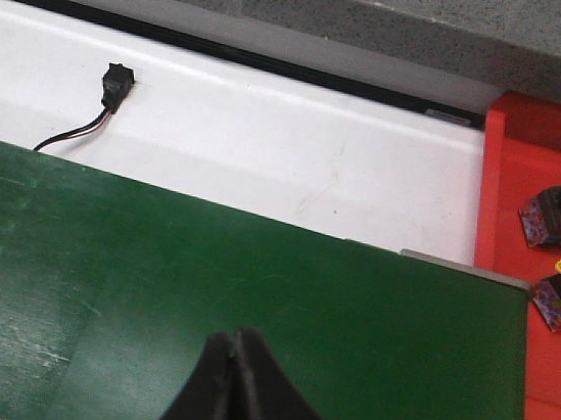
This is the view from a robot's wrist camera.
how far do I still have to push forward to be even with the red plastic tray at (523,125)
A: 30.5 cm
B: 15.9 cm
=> A
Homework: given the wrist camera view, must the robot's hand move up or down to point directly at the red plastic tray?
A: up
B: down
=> A
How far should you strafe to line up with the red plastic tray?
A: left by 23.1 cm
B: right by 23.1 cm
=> B
